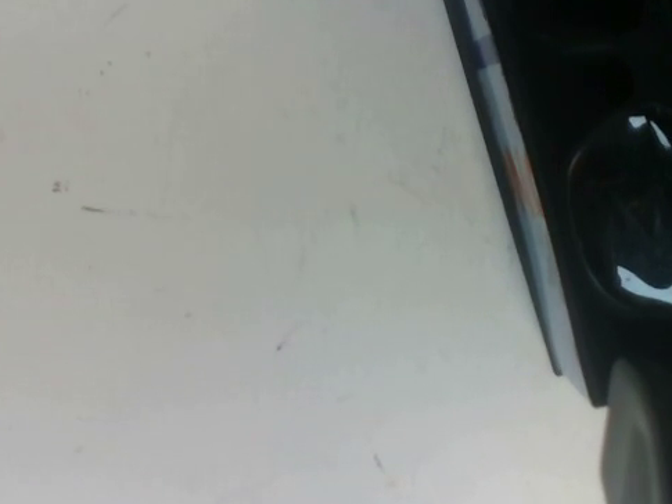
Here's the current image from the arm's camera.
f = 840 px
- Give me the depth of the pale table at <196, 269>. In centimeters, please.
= 24.7
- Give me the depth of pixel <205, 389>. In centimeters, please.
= 25.1
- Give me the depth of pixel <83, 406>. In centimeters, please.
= 25.2
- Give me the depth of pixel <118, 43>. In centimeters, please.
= 23.7
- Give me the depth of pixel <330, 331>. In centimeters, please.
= 24.9
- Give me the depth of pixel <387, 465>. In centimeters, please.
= 25.3
